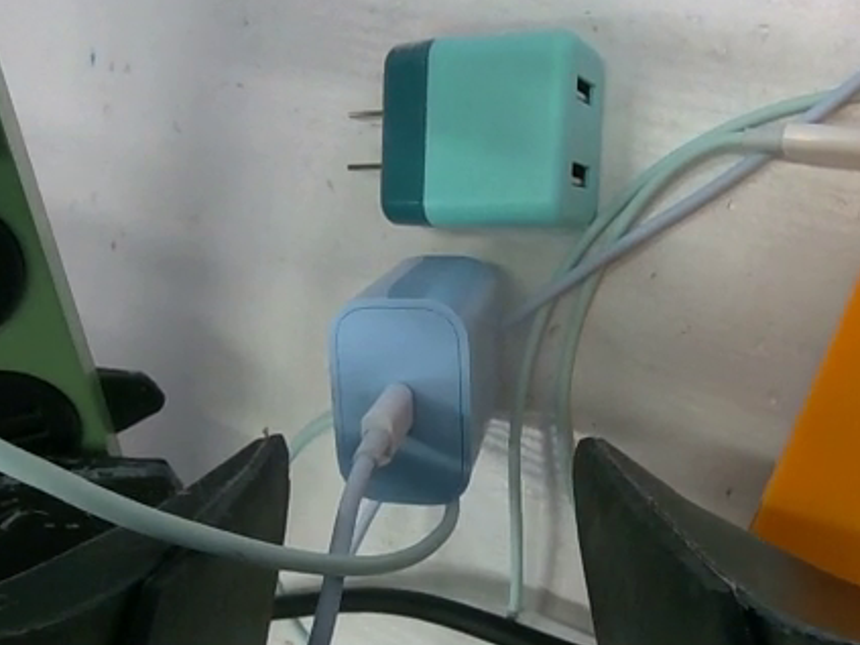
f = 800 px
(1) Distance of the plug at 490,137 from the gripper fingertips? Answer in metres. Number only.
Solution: 0.070
